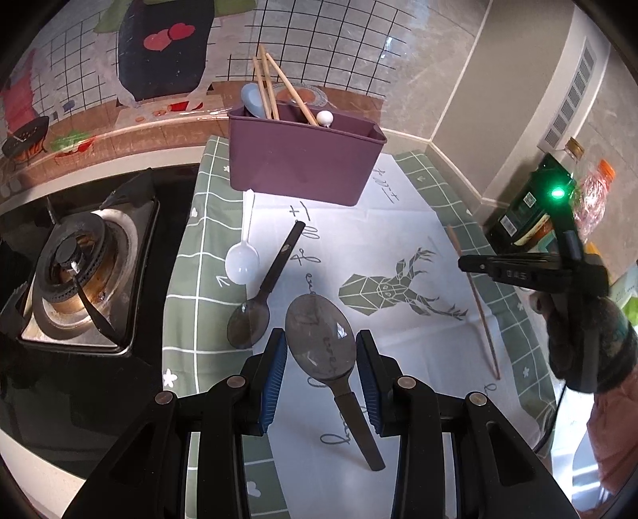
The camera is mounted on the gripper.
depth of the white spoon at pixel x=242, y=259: 23.9 cm
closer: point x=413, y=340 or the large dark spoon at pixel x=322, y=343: the large dark spoon at pixel x=322, y=343
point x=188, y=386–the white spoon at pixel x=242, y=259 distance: 13.3 cm
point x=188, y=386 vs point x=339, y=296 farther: point x=339, y=296
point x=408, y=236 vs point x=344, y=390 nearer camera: point x=344, y=390
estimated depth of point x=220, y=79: 28.0 cm
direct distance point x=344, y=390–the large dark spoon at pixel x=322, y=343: 2.8 cm
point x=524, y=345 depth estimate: 24.2 cm
